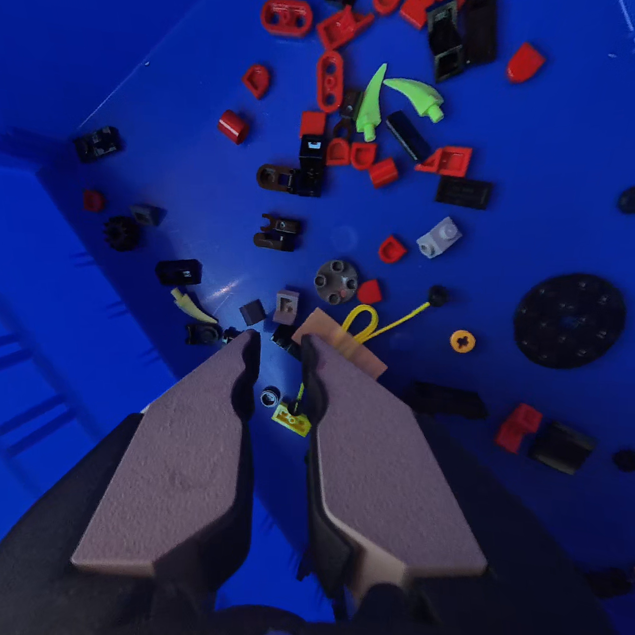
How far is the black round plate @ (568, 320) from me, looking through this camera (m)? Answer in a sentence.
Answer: In this image, the depth of the black round plate @ (568, 320) is roughly 0.143 m.
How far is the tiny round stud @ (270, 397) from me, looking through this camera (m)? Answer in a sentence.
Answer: In this image, the depth of the tiny round stud @ (270, 397) is roughly 0.168 m.
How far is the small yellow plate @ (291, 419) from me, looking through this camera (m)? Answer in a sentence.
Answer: In this image, the depth of the small yellow plate @ (291, 419) is roughly 0.164 m.
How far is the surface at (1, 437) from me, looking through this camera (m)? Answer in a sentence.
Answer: In this image, the depth of the surface at (1, 437) is roughly 0.101 m.
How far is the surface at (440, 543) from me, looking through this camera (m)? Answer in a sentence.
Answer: In this image, the depth of the surface at (440, 543) is roughly 0.064 m.
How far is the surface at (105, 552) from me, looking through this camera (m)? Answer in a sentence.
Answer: In this image, the depth of the surface at (105, 552) is roughly 0.057 m.
